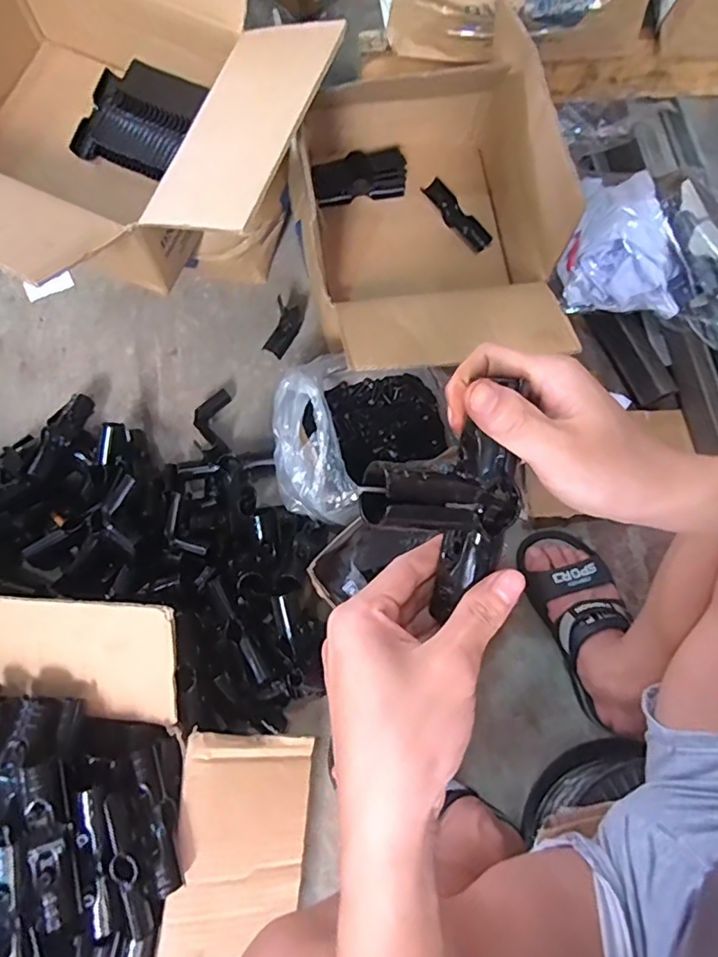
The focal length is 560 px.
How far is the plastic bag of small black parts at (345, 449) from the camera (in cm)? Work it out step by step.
Edges: (274, 441), (449, 441)
Real size ~ 22.2 cm
Size in pixels = 449 - 274 = 175 px
Depth = focal length * real size / size in pixels = 560 * 22.2 / 175 = 71.0 cm
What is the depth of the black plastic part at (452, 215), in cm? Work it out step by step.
Edges: (428, 185), (486, 249)
Real size ~ 12.6 cm
Size in pixels = sqrt((486 - 428)**2 + (249 - 185)**2) = 86 px
Depth = focal length * real size / size in pixels = 560 * 12.6 / 86 = 82.0 cm
